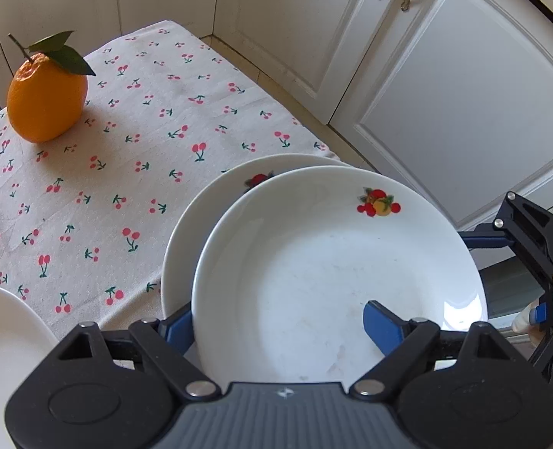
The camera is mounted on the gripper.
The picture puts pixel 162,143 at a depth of 8.6 inches.
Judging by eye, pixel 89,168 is 7.7 inches from the camera.
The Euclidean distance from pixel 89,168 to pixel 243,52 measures 37.5 inches.
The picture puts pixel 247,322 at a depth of 5.8 inches.
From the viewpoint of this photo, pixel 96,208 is 7.3 inches away.
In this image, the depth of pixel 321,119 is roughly 34.5 inches.
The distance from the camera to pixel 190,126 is 9.0 inches.
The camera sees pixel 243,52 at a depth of 36.9 inches.
